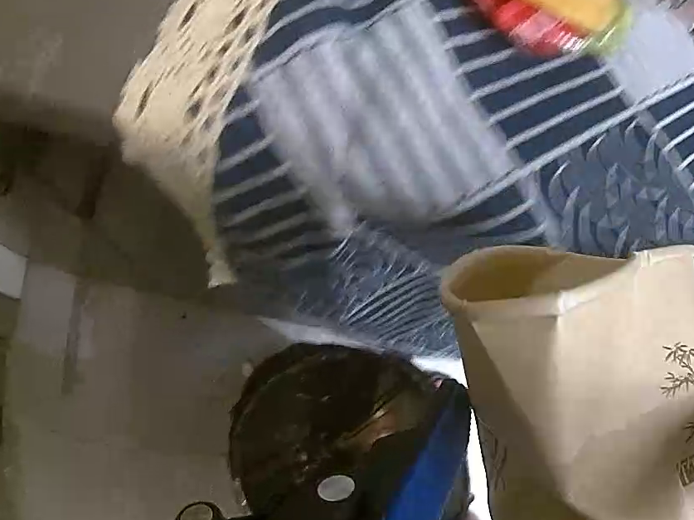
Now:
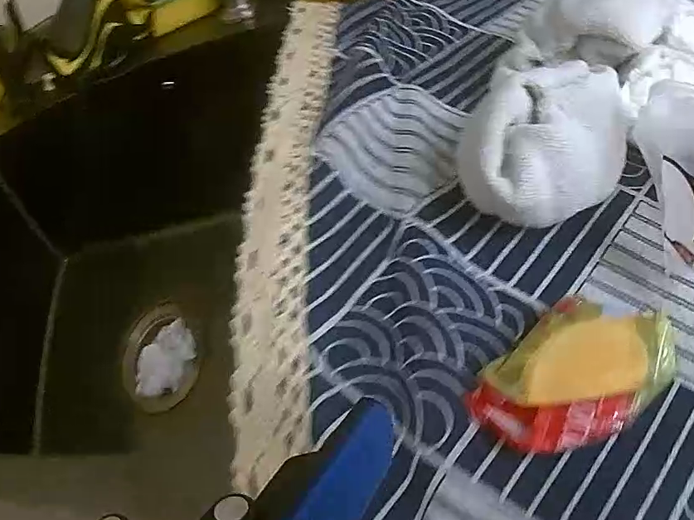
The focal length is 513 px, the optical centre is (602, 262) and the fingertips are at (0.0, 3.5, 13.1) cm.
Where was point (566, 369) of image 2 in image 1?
out of view
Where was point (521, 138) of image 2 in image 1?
out of view
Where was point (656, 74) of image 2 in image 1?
out of view
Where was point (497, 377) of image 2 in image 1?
out of view
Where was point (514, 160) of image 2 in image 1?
out of view
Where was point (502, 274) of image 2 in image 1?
out of view
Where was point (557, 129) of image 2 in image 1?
out of view
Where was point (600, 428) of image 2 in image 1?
[547, 44]
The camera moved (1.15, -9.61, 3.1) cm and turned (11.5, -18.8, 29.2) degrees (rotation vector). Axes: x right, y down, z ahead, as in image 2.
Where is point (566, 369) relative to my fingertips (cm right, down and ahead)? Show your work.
Same point in image 1: out of view, so can't triangulate
Depth: about 16.6 cm
Right of the camera = (x - centre x) * depth / focal length = (566 - 602) * 16.6 / 513 = -1.2 cm
Down from the camera = (y - centre y) * depth / focal length = (369 - 262) * 16.6 / 513 = 3.5 cm
From the fingertips = (right, down, depth) - fingertips = (-1.2, 3.5, 16.6) - (0.0, 3.5, 13.1) = (-1.2, 0.0, 3.5) cm
Is that point where the fingertips would close? no
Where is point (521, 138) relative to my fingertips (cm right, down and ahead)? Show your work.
Same point in image 1: out of view, so can't triangulate
Depth: about 18.0 cm
Right of the camera: about -2.9 cm
Down from the camera: about -4.5 cm
From the fingertips = (right, down, depth) - fingertips = (-2.9, -4.5, 18.0) - (0.0, 3.5, 13.1) = (-2.9, -8.0, 4.9) cm
Is that point where the fingertips would close? no
